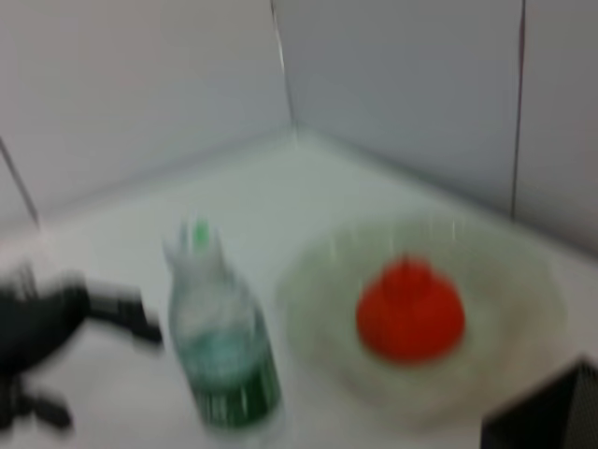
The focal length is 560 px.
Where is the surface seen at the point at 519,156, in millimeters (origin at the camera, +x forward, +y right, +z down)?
(581, 218, -71)

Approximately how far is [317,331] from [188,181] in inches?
13.29

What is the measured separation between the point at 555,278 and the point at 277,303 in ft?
0.783

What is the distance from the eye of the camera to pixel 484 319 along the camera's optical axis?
1.478 feet

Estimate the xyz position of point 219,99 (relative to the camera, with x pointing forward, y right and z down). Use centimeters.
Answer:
(83.5, -12.7, -18.6)

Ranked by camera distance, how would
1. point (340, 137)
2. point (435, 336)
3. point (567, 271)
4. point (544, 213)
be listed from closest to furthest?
point (435, 336) → point (567, 271) → point (544, 213) → point (340, 137)

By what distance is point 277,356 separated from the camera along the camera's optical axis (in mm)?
451

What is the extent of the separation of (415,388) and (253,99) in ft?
1.886

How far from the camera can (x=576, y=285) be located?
18.90 inches

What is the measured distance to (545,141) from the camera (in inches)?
21.46

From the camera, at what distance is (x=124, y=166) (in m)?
0.799

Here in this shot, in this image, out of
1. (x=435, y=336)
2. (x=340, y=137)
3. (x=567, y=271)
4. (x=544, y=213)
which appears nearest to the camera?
(x=435, y=336)

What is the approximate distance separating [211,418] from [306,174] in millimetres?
379

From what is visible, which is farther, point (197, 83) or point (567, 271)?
point (197, 83)

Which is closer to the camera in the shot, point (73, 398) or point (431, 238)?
point (73, 398)

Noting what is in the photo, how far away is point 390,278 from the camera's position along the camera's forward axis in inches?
16.87

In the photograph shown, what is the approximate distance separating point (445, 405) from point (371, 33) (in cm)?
45.7

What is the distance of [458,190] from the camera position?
681mm

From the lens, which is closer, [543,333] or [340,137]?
[543,333]

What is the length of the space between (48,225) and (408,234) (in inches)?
16.80

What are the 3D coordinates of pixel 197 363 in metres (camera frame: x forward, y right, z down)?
(0.359, -0.068, 0.087)

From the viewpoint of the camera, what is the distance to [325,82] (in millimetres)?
811

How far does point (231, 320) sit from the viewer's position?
34.3 centimetres
